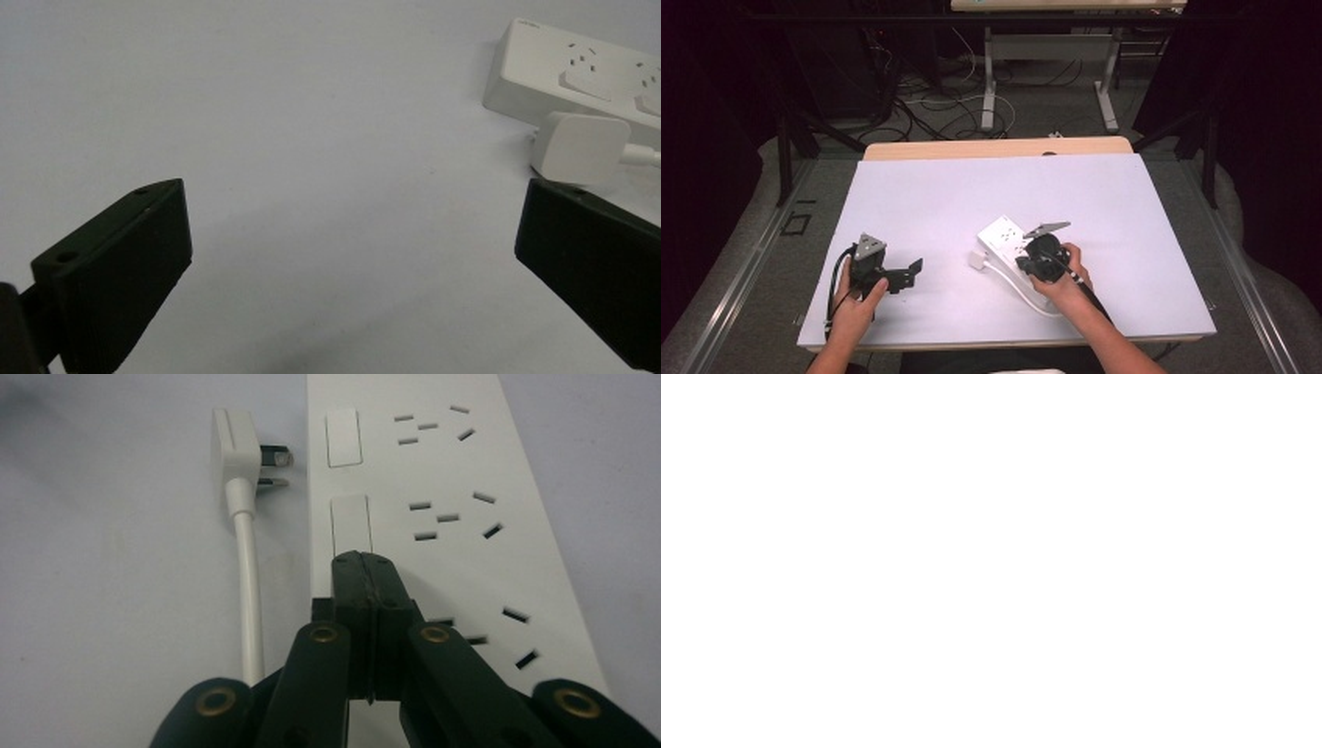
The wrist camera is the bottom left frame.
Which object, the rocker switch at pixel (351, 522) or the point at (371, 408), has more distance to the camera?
The point at (371, 408).

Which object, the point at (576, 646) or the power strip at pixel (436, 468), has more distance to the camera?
The power strip at pixel (436, 468).

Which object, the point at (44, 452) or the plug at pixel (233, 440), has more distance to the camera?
The point at (44, 452).

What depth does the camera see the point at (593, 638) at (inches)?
Roughly 4.8 in.

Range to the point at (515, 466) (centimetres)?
Depth: 12.6 cm.

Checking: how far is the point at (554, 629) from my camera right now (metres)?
Somewhere near 0.104 m.

